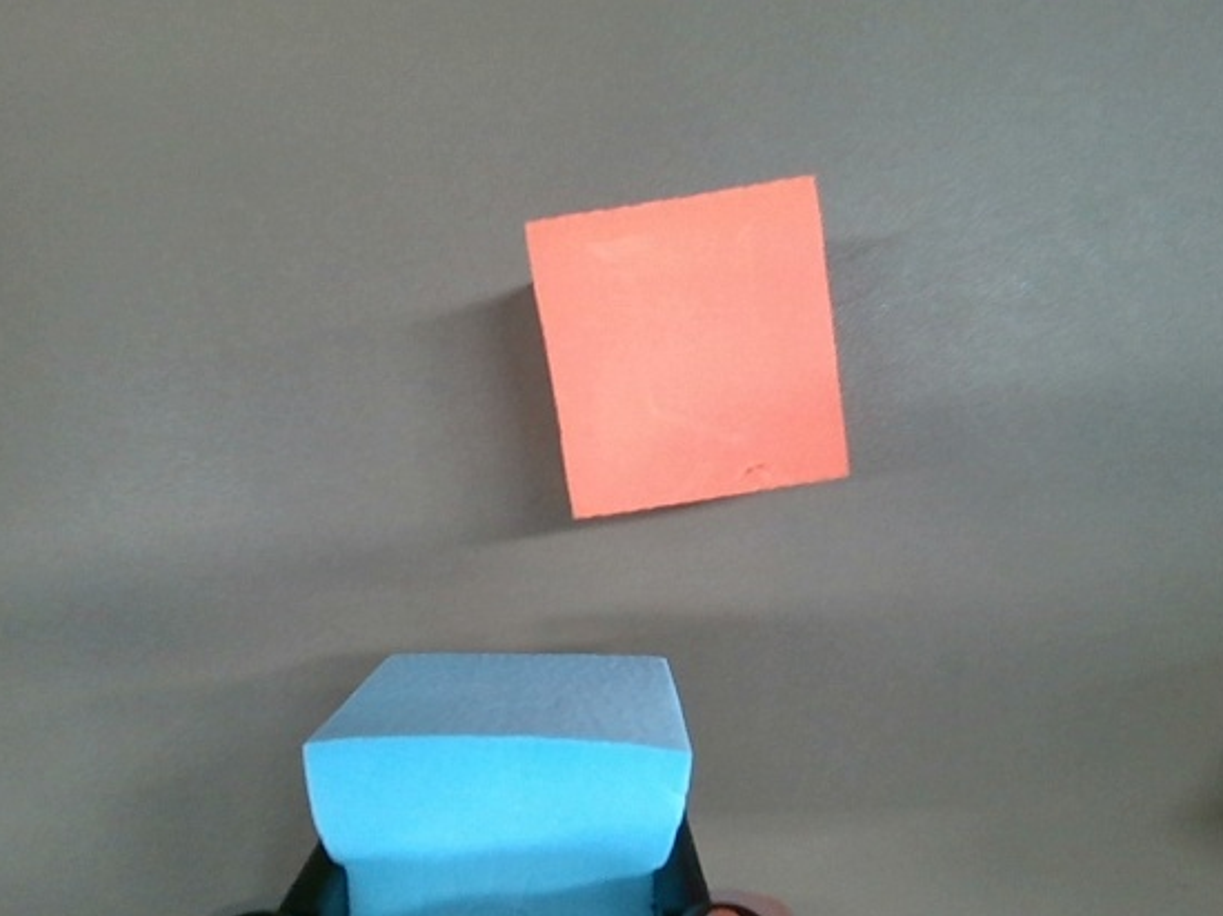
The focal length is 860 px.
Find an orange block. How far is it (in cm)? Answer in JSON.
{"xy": [690, 347], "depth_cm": 17.7}
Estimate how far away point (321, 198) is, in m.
0.233
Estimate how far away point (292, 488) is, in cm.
24.1
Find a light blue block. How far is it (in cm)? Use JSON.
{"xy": [499, 777], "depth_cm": 13.3}
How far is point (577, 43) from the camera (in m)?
0.228
